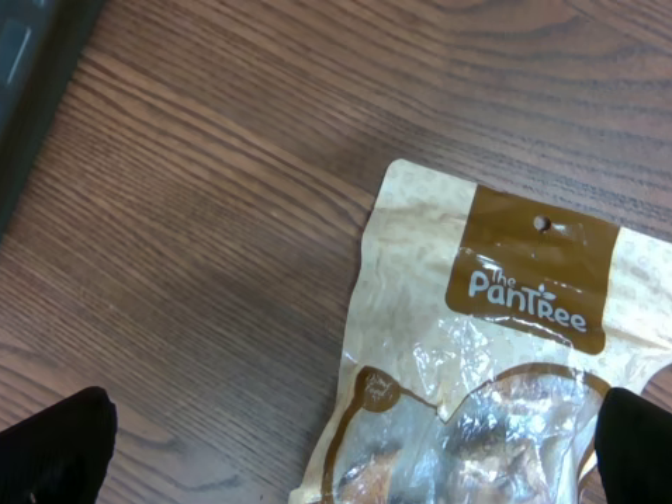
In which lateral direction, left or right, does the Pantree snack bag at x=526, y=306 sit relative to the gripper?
right
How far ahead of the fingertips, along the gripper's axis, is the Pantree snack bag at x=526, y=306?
3.8 in
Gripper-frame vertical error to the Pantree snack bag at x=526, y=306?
down 1.4 in
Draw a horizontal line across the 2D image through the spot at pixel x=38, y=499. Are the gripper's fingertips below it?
no
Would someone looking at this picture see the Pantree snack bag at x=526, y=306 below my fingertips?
no
